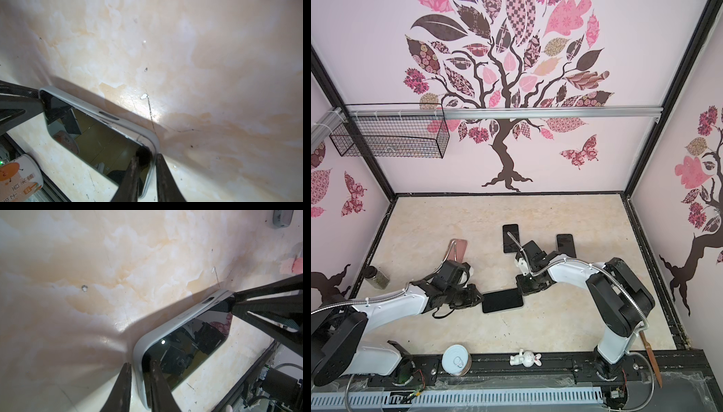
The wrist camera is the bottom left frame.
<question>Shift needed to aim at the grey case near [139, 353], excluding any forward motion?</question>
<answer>0.0cm to the right, then 1.1cm up</answer>
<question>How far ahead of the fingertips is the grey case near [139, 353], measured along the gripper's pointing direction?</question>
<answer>0.6cm</answer>
